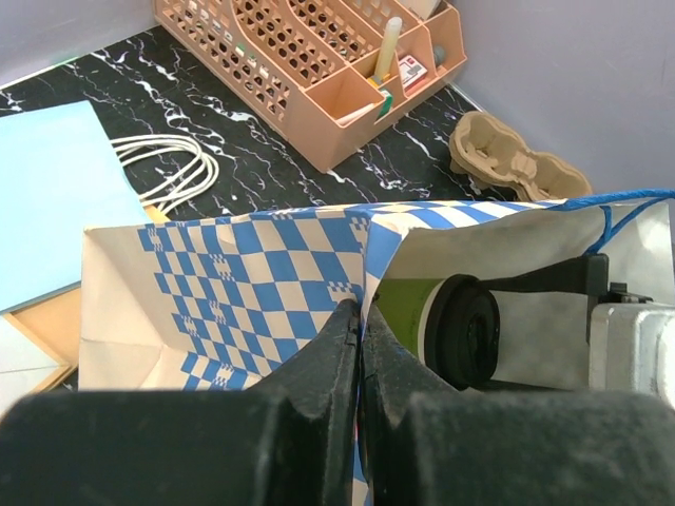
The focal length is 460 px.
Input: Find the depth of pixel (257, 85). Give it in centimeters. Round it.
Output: 57cm.
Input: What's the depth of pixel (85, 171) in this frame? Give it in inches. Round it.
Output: 19in.
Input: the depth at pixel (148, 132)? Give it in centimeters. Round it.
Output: 54cm.
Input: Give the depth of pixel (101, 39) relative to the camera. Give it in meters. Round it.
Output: 0.58m.
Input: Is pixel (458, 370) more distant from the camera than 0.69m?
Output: No.
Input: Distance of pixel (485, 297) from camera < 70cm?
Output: Yes.
